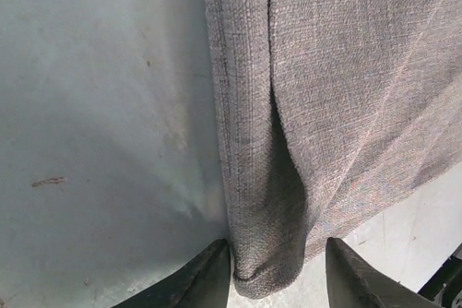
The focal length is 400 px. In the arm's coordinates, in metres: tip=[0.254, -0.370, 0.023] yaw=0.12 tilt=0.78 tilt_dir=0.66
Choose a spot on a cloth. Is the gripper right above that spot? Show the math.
Cloth: at (375, 66)
Where the gripper would land: (271, 245)
Gap right in the picture ≈ 0.048 m
Gap up in the picture ≈ 0.059 m
Picture right, in the arm's axes = (cos(yaw), sin(yaw)) = (cos(0.12), sin(0.12)) = (0.993, 0.120)
Picture up, in the arm's axes = (-sin(yaw), cos(yaw)) = (-0.120, 0.993)
Move = gap right × picture right + gap up × picture up = 0.048 × (0.993, 0.120) + 0.059 × (-0.120, 0.993) = (0.041, 0.064) m
Goal = tip + move = (0.254, -0.370) + (0.041, 0.064) = (0.295, -0.306) m
Distance to move = √(0.041² + 0.064²) = 0.076 m
Lined up (within 0.02 m)? 0.076 ≥ 0.02, so no
